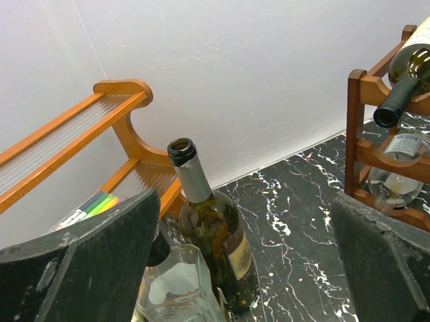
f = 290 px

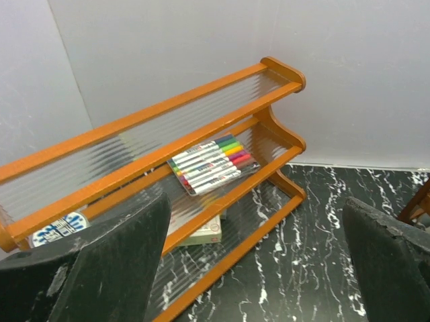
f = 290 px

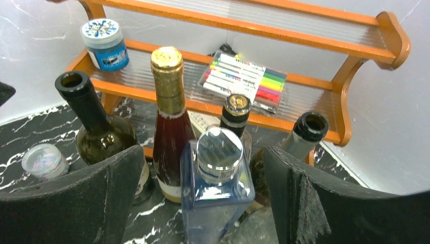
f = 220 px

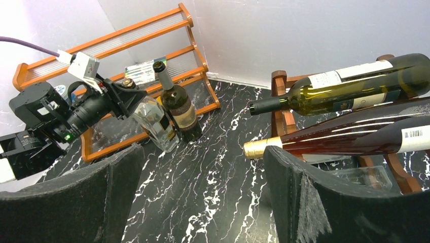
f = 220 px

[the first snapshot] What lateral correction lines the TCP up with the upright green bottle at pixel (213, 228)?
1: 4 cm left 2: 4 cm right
1
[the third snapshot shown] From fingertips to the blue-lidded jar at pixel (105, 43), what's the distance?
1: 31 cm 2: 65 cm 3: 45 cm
1
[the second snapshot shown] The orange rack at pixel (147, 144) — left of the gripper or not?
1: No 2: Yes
2
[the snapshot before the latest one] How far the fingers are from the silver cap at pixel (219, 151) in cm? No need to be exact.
1 cm.
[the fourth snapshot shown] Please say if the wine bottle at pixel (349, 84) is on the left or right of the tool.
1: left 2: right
2
